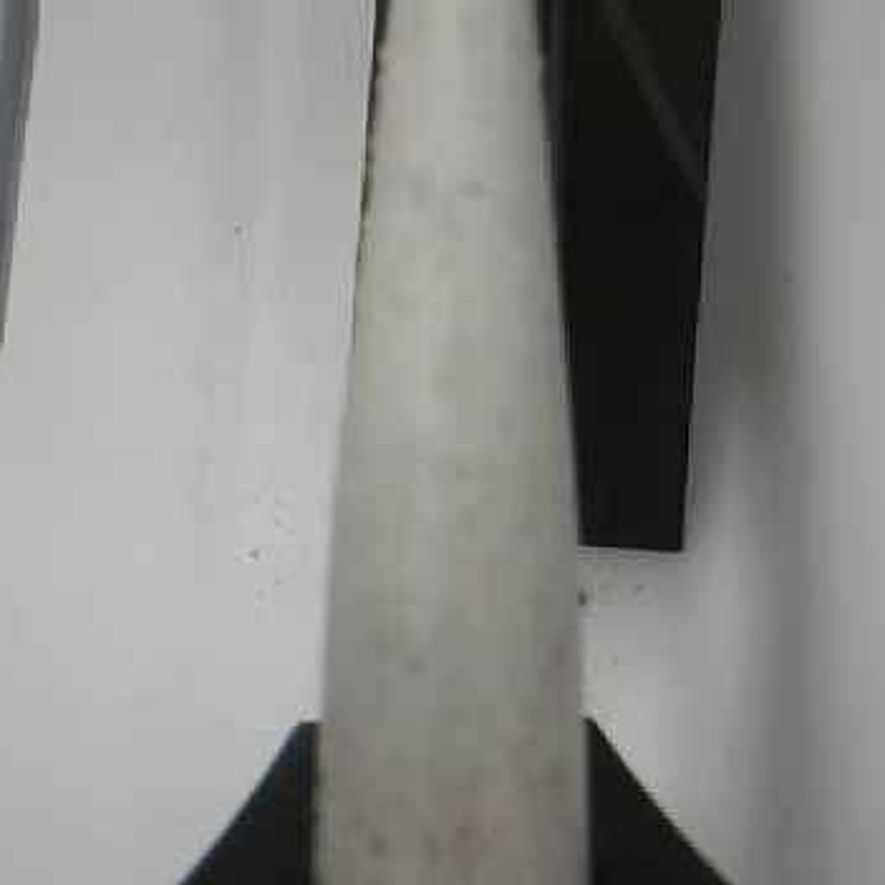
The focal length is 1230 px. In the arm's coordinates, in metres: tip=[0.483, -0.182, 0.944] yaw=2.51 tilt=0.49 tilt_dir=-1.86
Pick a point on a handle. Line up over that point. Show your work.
Handle: pixel (445, 555)
Where the gripper would land: (449, 817)
Offset right in the image ≈ 0.007 m
Offset up in the image ≈ 0.025 m
Image right, in the arm's axes = (cos(yaw), sin(yaw)) = (cos(2.51), sin(2.51)) = (-0.807, 0.590)
Image up, in the arm's axes = (-sin(yaw), cos(yaw)) = (-0.590, -0.807)
Move = offset right × image right + offset up × image up = 0.007 × (-0.807, 0.590) + 0.025 × (-0.590, -0.807) = (-0.020, -0.016) m
New position = tip + move = (0.483, -0.182) + (-0.020, -0.016) = (0.463, -0.198) m
Distance to move = √((-0.020)² + (-0.016)²) = 0.026 m
Lined up to begin with (within 0.02 m)? 0.026 ≥ 0.02, so no
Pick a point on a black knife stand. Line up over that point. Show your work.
Black knife stand: pixel (639, 276)
Where the gripper would land: (449, 817)
Offset right in the image ≈ 0.019 m
Offset up in the image ≈ 0.094 m
Image right, in the arm's axes = (cos(yaw), sin(yaw)) = (cos(2.51), sin(2.51)) = (-0.807, 0.590)
Image up, in the arm's axes = (-sin(yaw), cos(yaw)) = (-0.590, -0.807)
Move = offset right × image right + offset up × image up = 0.019 × (-0.807, 0.590) + 0.094 × (-0.590, -0.807) = (-0.071, -0.065) m
New position = tip + move = (0.483, -0.182) + (-0.071, -0.065) = (0.412, -0.247) m
Distance to move = √((-0.071)² + (-0.065)²) = 0.096 m
Lined up to begin with (within 0.02 m)? 0.096 ≥ 0.02, so no
